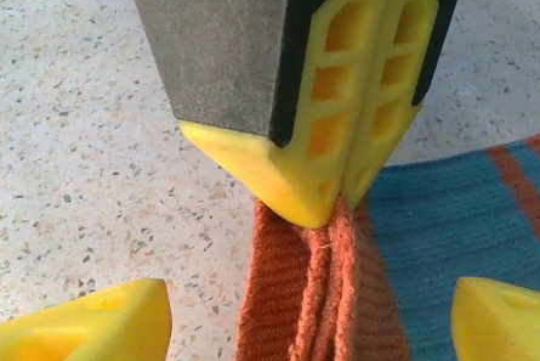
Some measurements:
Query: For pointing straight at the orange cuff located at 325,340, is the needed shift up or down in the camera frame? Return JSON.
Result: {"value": "down"}
